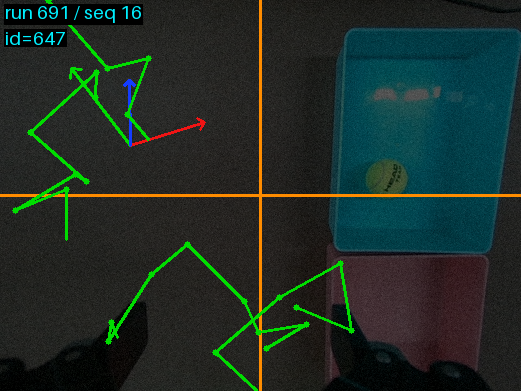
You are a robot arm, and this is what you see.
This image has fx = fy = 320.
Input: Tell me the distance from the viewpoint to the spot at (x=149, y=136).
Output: ~56.2 centimetres
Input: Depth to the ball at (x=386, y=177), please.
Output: ~49.6 centimetres
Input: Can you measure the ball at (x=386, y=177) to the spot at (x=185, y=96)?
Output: ~36.5 centimetres
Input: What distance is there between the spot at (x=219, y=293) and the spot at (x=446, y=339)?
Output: ~43.6 centimetres
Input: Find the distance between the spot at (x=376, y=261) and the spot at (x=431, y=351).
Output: ~21.9 centimetres
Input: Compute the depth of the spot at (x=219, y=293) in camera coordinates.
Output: ~60.6 centimetres
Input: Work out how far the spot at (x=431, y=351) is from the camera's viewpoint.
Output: ~61.2 centimetres
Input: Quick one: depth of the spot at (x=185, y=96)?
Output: ~54.9 centimetres
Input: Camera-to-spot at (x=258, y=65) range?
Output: ~53.7 centimetres
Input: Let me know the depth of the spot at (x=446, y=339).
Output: ~58.7 centimetres
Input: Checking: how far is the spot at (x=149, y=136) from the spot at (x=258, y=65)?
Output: ~22.9 centimetres
